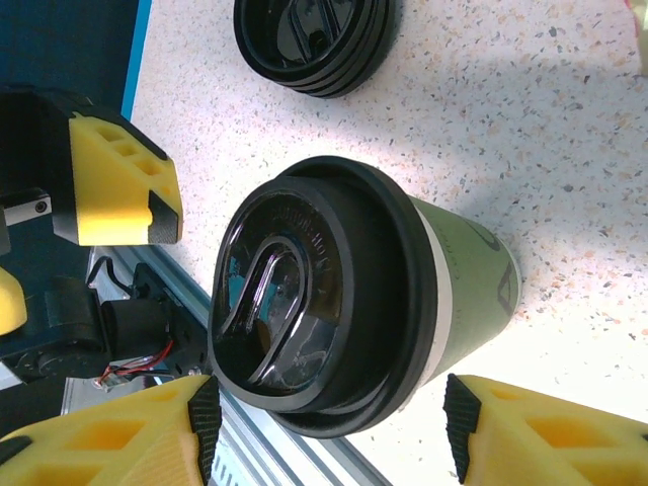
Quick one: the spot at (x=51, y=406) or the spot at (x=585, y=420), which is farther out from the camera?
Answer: The spot at (x=51, y=406) is more distant.
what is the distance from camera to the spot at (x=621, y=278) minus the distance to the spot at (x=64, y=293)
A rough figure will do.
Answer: Around -190 millimetres, I think.
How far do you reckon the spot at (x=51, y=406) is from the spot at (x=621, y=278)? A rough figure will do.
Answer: Best guess: 857 millimetres.
